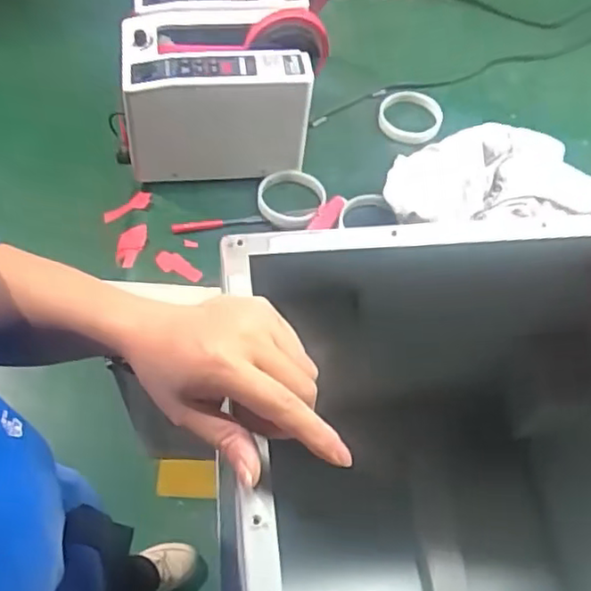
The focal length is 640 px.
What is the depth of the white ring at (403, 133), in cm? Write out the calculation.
Edges: (376, 117), (444, 117)
Real span ≈ 9.2 cm
Apparent span = 444 - 376 = 68 px
Distance from the camera = focal length × real span / apparent span = 640 × 9.2 / 68 = 86.6 cm
